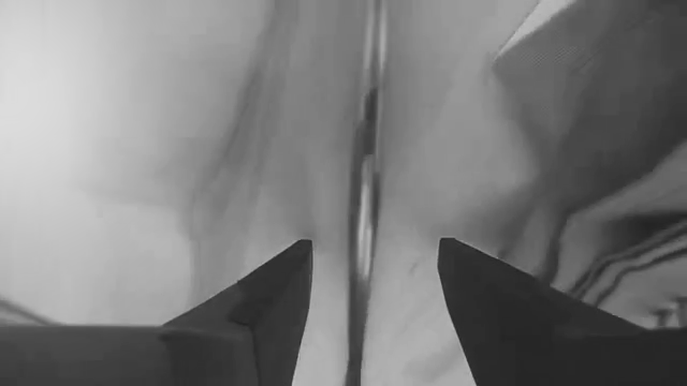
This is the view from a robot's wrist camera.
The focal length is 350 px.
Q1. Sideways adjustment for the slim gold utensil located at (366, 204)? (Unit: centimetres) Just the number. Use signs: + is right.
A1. -0.4

